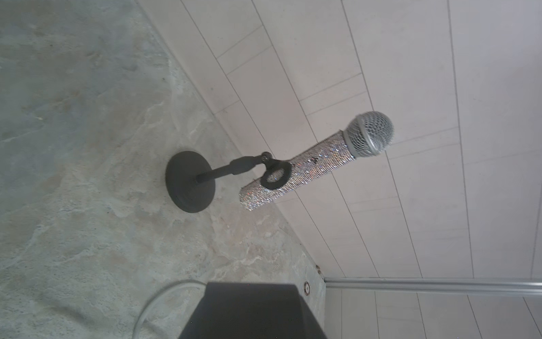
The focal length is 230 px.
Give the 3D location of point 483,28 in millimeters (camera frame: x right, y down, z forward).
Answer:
(327, -204, 389)

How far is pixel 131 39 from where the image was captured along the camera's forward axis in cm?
38.2

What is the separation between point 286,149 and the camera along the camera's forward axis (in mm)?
604

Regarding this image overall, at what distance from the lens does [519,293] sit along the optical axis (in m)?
0.69

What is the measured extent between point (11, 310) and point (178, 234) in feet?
0.67

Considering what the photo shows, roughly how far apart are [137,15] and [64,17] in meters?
0.13

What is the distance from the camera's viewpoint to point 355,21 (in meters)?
0.41

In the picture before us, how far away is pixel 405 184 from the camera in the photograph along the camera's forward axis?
0.58 metres

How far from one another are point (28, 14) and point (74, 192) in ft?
0.71

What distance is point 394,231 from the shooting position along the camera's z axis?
694mm

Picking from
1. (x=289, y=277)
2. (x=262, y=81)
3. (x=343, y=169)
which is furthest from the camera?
(x=289, y=277)

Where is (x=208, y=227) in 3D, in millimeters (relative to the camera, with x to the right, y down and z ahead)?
(-125, 109, 444)

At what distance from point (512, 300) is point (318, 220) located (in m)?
0.56

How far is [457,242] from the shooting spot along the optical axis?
0.66 metres

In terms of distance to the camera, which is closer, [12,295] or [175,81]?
[12,295]

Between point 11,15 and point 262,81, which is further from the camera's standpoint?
point 262,81

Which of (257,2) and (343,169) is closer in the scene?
(257,2)

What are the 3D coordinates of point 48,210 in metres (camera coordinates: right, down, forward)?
(-0.256, 0.044, 0.240)

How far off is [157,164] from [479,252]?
0.84 m

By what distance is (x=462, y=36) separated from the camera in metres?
0.40

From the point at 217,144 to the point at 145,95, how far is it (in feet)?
0.59

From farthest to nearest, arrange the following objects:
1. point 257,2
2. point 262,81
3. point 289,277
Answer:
point 289,277 → point 262,81 → point 257,2

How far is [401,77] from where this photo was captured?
0.45 metres
